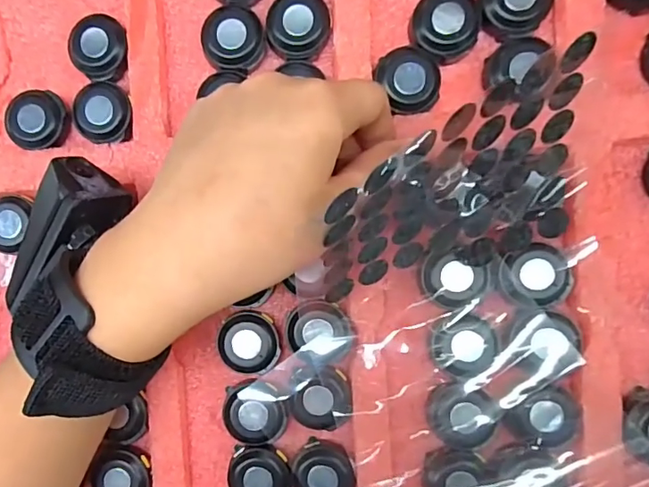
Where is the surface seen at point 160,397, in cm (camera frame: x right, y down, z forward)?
(-8.0, 7.5, 23.4)

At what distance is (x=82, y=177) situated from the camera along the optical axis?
0.190m

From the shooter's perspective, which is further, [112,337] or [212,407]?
[212,407]

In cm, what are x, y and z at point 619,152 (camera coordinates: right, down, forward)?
(12.8, -3.9, 25.2)

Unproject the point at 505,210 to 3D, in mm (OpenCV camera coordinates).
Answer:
(72, -12, 225)

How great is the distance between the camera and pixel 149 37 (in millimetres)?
240

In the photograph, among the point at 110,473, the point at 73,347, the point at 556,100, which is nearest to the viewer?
the point at 73,347

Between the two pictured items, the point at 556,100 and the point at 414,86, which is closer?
the point at 556,100

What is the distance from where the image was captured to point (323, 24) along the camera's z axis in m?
0.244

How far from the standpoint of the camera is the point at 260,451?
0.238 meters

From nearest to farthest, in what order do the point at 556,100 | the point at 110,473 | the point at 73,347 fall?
the point at 73,347, the point at 556,100, the point at 110,473

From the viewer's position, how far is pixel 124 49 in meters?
0.241

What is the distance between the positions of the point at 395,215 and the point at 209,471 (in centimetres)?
15.8

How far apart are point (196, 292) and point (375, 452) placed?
0.135 metres

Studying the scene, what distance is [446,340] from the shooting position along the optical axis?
23.6cm

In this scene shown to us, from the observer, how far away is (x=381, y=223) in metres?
0.192

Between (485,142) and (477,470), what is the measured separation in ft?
0.475

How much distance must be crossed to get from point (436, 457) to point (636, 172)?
0.508 feet

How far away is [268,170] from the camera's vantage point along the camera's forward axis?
0.155 meters

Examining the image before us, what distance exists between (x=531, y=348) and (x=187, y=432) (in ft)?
0.538

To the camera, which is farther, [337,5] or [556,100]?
[337,5]

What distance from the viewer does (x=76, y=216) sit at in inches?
7.23

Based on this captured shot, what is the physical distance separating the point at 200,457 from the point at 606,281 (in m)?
0.202
